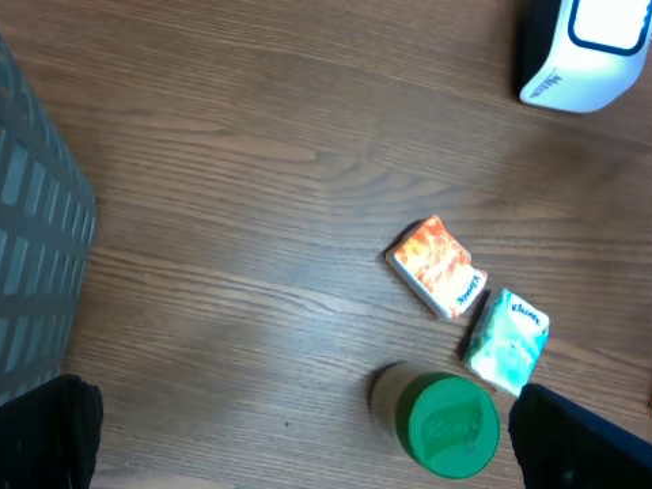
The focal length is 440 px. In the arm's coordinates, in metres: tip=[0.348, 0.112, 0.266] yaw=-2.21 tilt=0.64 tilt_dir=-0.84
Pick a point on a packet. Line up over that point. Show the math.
Packet: pixel (429, 258)
Going straight down, the gripper lands at: (249, 340)
Gap right in the picture ≈ 0.144 m
Gap up in the picture ≈ 0.069 m
Picture right, in the arm's axes = (cos(yaw), sin(yaw)) = (cos(-2.21), sin(-2.21)) = (-0.597, -0.803)
Picture up, in the arm's axes = (-sin(yaw), cos(yaw)) = (0.803, -0.597)
Move = gap right × picture right + gap up × picture up = 0.144 × (-0.597, -0.803) + 0.069 × (0.803, -0.597) = (-0.031, -0.157) m
Target = tip + move = (0.348, 0.112) + (-0.031, -0.157) = (0.317, -0.045) m
Length of the move = √((-0.031)² + (-0.157)²) = 0.160 m
Lined up to begin with (within 0.02 m)? 0.160 ≥ 0.02, so no
